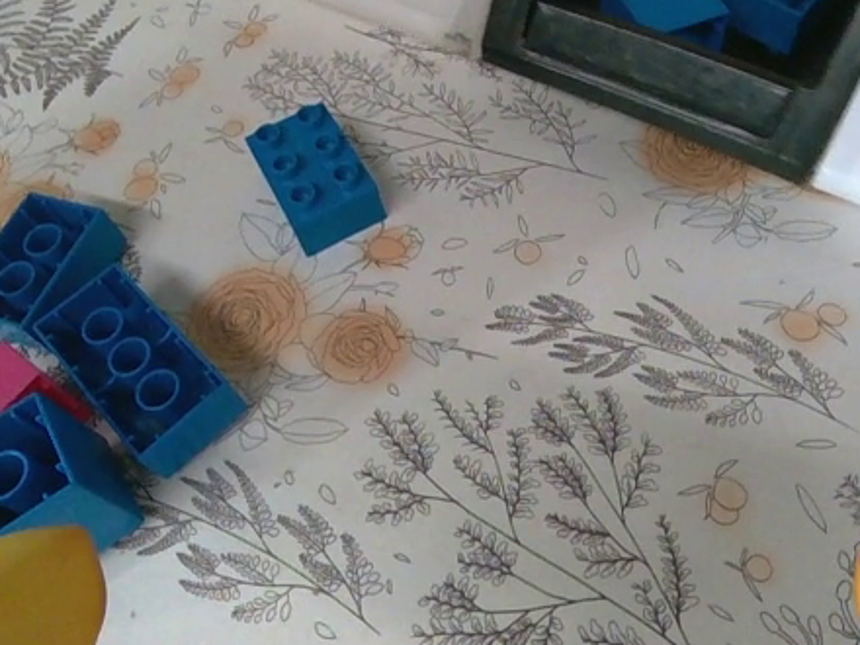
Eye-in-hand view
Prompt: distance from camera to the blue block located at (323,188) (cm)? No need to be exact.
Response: roughly 26 centimeters

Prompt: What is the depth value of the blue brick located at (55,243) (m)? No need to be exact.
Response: roughly 0.26 meters

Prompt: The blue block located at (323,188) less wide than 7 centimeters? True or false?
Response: true

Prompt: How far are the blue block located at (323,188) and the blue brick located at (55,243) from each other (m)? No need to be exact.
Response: roughly 0.09 meters

